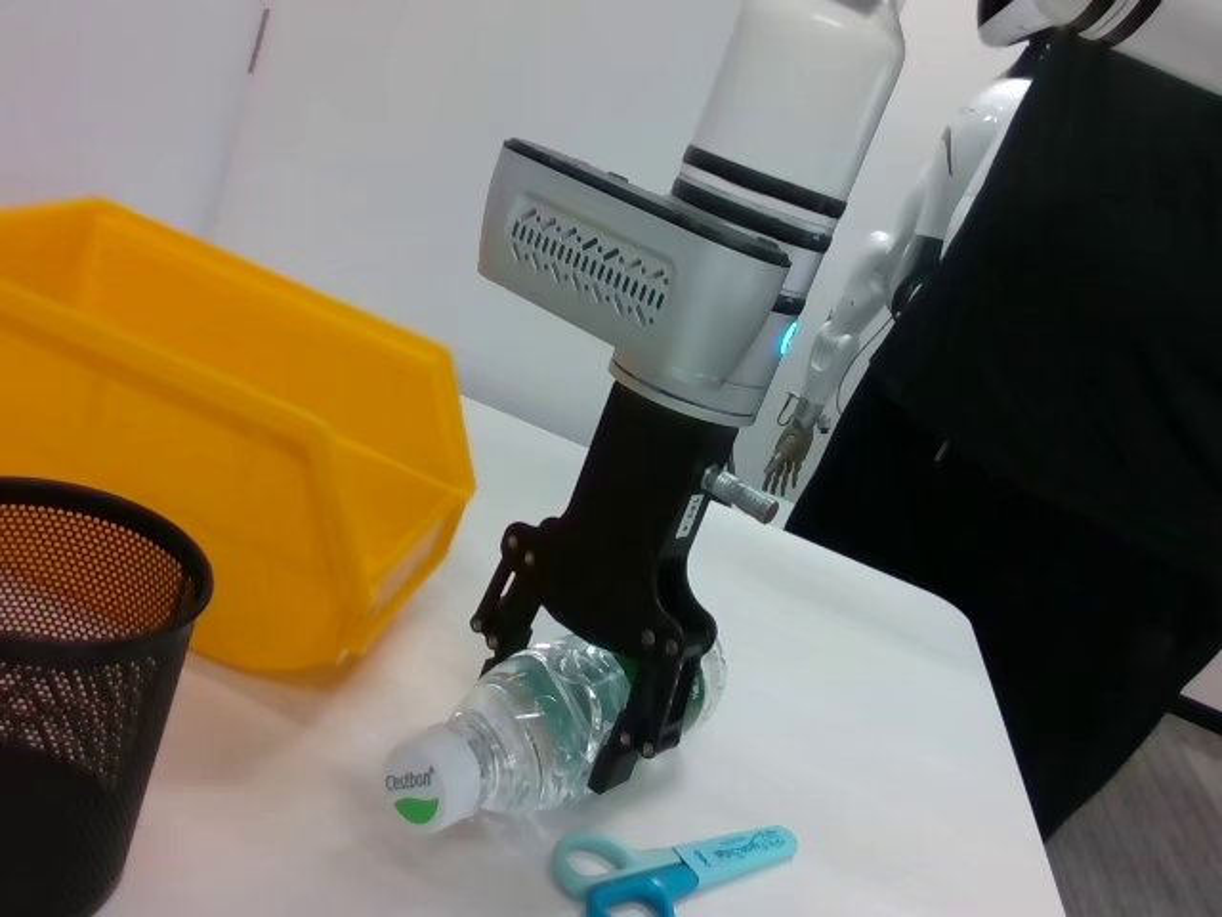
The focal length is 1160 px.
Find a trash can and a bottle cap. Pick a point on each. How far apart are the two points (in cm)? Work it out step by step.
Trash can: pixel (104, 583), depth ≈ 35.3 cm
Bottle cap: pixel (434, 784), depth ≈ 39.2 cm
Offset in the image plane ≈ 11.8 cm
Depth offset = 39.2 − 35.3 = 3.9 cm
Distance = √(offset in the image plane² + depth offset²) = √(11.8² + 3.9²) = 12.4 cm
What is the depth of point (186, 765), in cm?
40.7
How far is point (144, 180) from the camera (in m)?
0.72
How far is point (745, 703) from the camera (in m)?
0.60
